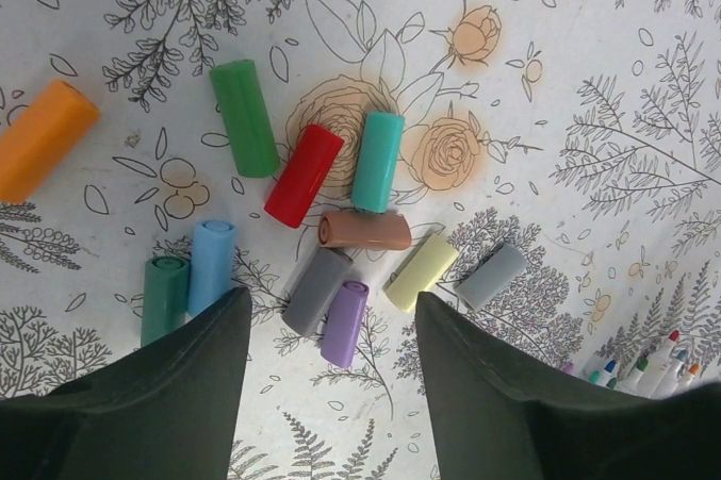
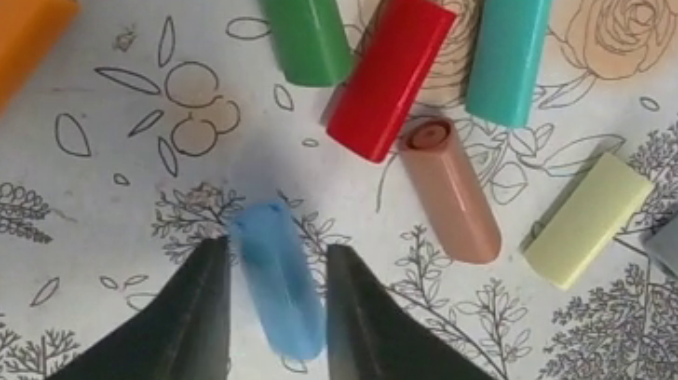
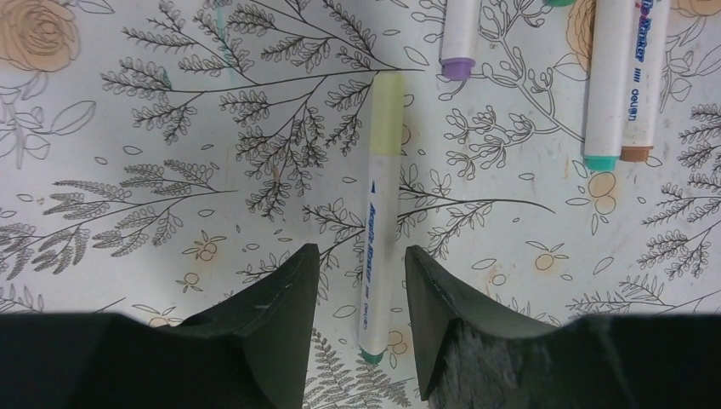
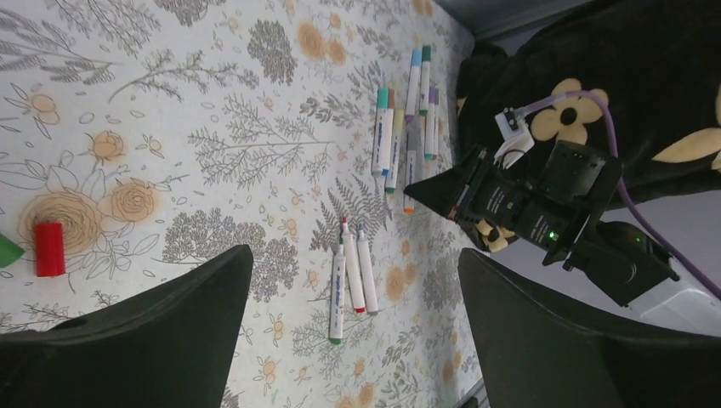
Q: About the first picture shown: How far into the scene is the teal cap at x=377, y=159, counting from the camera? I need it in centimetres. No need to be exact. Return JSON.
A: {"result_cm": 14}
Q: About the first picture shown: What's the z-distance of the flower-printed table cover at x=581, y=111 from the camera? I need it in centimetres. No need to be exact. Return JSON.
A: {"result_cm": 18}
